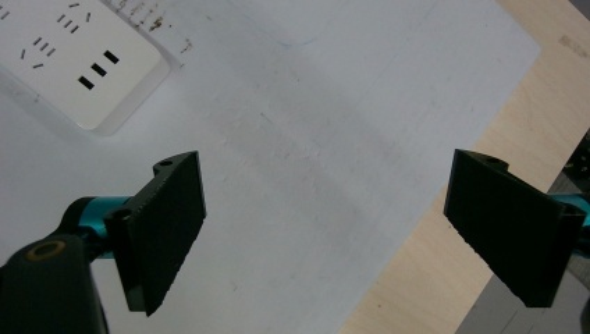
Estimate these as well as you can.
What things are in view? A white power strip, two black gripper fingers, and a table with a pale grey surface and a light wood edge are in view.
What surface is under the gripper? A scuffed, pale grey tabletop
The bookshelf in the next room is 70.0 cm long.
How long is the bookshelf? 70.0 cm
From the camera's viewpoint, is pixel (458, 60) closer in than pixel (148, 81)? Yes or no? no
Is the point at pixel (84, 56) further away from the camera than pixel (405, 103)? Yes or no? no
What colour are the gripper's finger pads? The gripper's finger pads are black.
